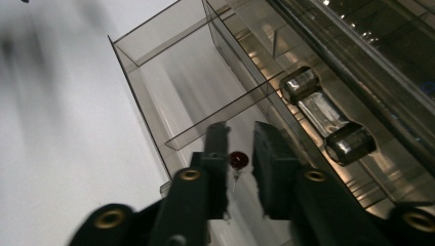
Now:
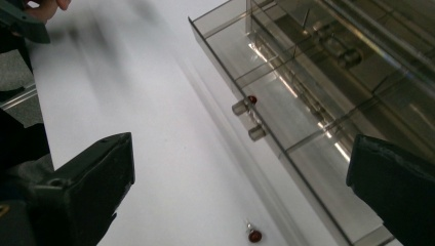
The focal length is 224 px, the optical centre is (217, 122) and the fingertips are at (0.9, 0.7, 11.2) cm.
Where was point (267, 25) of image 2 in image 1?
[229, 40]
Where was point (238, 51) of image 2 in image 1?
[202, 71]
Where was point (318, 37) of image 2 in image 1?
[289, 93]
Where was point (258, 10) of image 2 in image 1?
[217, 19]
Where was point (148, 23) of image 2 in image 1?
[95, 31]
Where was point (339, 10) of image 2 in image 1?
[323, 48]
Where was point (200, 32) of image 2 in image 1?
[131, 57]
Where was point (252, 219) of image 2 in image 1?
out of view
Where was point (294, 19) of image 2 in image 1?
[260, 41]
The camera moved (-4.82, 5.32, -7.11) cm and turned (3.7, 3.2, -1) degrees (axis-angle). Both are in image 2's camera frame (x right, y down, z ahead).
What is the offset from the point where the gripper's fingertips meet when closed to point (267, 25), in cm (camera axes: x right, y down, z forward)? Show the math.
In image 1: (229, 40)
Lens distortion: small
With the camera's turn undone = (229, 40) rotated by (-3.7, -3.2, 1) degrees = (218, 56)
Shift in x = 218 - 267 = -49 px
Pixels from centre = 218 - 217 = 1 px
Depth = (focal length · move right - pixels from centre · move ahead) / shift = (224 · (-4.82) - 1 · (-7.11)) / (-49) = (-1079.68 - (-7.11)) / (-49) = -1072.57 / (-49) = 21.9 cm
Right of the camera ≈ 4.9 cm
Down from the camera ≈ -9.6 cm
From the fingertips = (right, down, depth) - fingertips = (4.9, -9.6, 21.9) - (0.9, 0.7, 11.2) = (4.0, -10.3, 10.7) cm
Between the fingers? no
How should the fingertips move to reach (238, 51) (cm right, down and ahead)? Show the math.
In image 1: (202, 71)
Lens distortion: small
With the camera's turn undone = (202, 71) rotated by (-3.7, -3.2, 1) degrees = (190, 85)
Shift in x = 190 - 238 = -48 px
Pixels from centre = 190 - 217 = -27 px
Depth = (focal length · move right - pixels from centre · move ahead) / shift = (224 · (-4.82) - (-27) · (-7.11)) / (-48) = (-1079.68 - 191.97) / (-48) = -1271.65 / (-48) = 26.5 cm
Right of the camera = (x - centre x) · depth / focal length = (238 - 217) · 26.5 / 224 = 2.5 cm
Down from the camera = (y - centre y) · depth / focal length = (51 - 122) · 26.5 / 224 = -8.4 cm
From the fingertips = (right, down, depth) - fingertips = (2.5, -8.4, 26.5) - (0.9, 0.7, 11.2) = (1.6, -9.1, 15.3) cm
Between the fingers? no
